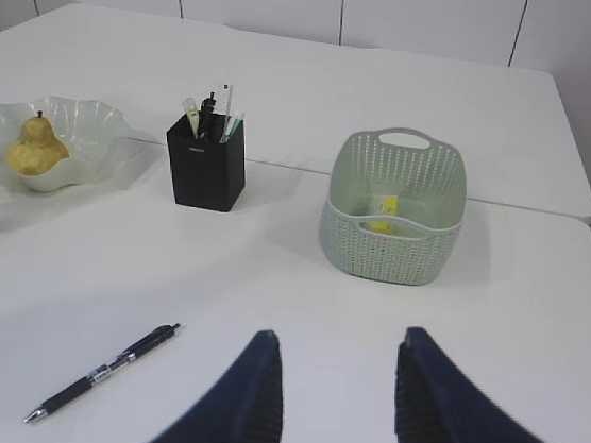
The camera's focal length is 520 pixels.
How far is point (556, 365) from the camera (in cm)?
52.5
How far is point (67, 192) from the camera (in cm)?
69.3
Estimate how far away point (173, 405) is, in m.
0.455
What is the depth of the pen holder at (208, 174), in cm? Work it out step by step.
Physical span ≈ 9.3 cm
Edges: (170, 163), (243, 163)
Apparent span = 243 − 170 = 73 px
Distance from the camera = focal length × physical span ÷ apparent span = 520 × 9.3 ÷ 73 = 66.2 cm
